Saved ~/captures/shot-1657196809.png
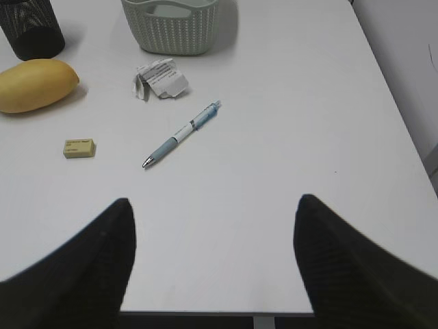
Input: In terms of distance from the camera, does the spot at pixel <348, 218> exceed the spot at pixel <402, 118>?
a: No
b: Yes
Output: a
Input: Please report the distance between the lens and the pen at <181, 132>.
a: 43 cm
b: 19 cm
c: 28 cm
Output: a
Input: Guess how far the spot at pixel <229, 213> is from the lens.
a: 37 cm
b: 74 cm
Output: a
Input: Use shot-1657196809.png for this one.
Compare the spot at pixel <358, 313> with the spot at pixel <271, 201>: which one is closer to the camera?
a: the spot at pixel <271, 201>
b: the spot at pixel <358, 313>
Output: b
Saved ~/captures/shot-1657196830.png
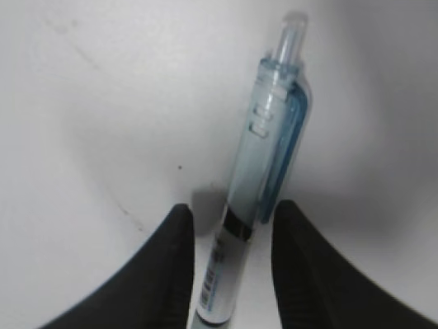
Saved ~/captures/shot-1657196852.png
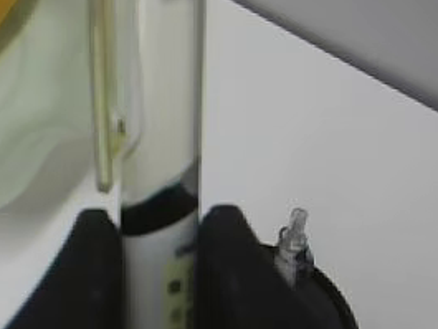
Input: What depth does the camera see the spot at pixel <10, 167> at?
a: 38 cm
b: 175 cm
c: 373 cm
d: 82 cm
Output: a
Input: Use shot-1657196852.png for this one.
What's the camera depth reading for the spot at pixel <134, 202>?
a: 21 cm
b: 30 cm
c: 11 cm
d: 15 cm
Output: c
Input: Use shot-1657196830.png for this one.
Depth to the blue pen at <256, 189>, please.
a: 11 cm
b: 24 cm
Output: a
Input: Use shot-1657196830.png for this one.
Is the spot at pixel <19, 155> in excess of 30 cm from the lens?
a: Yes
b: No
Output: b
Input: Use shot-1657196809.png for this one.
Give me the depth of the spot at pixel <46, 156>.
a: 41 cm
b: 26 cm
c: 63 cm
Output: a
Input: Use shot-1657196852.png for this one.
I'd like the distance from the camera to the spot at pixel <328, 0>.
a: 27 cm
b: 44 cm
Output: b
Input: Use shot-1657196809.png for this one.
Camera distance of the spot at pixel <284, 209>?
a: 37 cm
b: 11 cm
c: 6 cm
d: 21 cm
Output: a
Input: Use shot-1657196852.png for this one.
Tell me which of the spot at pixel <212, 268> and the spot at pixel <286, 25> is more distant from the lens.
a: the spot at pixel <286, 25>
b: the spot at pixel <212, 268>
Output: a
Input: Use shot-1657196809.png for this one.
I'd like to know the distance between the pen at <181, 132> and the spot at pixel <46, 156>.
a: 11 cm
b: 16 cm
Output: b
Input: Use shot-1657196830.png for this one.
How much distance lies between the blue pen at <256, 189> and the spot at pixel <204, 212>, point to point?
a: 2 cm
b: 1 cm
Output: a
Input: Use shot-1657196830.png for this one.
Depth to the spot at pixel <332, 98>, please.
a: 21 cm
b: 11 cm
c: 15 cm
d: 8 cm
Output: b
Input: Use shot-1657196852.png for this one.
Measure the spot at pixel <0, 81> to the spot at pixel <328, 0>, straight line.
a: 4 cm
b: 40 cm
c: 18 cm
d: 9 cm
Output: c
